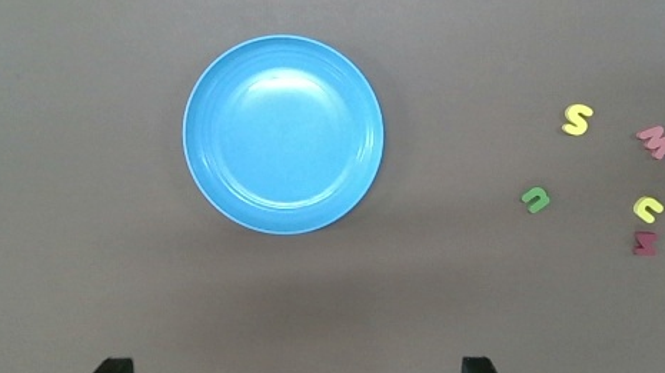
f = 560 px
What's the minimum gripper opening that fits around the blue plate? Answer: 197 millimetres
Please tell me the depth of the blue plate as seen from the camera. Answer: 562 millimetres
